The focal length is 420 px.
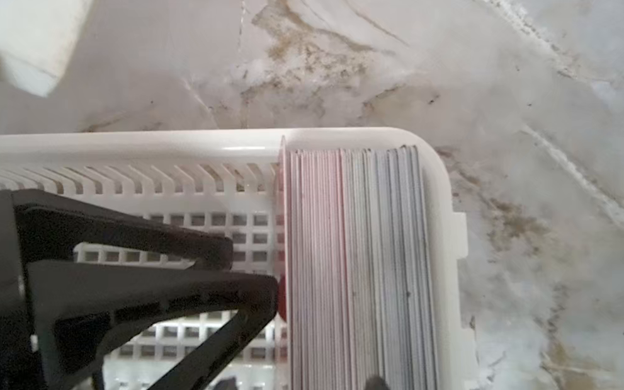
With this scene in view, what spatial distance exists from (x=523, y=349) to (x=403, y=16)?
14.5cm

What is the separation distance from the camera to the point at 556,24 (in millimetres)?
193

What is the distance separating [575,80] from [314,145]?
12.9 centimetres

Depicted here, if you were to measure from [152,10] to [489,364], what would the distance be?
217mm

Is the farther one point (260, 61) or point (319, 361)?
point (260, 61)

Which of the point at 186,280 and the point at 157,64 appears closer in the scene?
the point at 186,280

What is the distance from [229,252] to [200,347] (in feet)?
0.129

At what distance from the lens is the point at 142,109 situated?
0.202 meters

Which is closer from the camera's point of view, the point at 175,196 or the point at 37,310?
the point at 37,310

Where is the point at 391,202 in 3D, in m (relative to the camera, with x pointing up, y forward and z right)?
(-0.002, 0.132, 0.024)

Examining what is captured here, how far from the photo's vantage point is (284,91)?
19.8 cm

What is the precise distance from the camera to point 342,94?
0.643 ft

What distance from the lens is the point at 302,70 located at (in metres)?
0.199

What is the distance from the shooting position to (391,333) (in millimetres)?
126

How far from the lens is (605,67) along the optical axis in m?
0.189

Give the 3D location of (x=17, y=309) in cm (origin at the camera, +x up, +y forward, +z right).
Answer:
(-2.3, 9.2, -6.4)

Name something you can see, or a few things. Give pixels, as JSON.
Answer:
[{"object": "white slotted basket", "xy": [164, 153]}]

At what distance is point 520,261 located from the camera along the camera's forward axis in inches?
7.12
